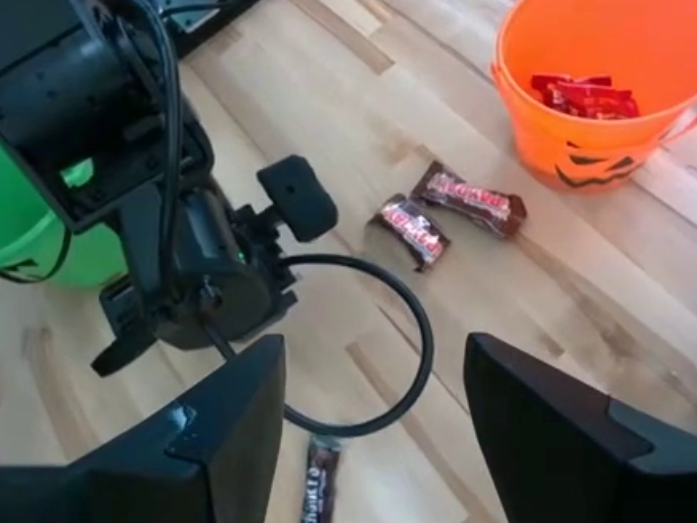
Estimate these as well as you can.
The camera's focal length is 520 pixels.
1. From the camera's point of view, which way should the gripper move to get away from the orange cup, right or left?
Left
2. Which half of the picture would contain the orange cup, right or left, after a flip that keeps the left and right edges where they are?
Right
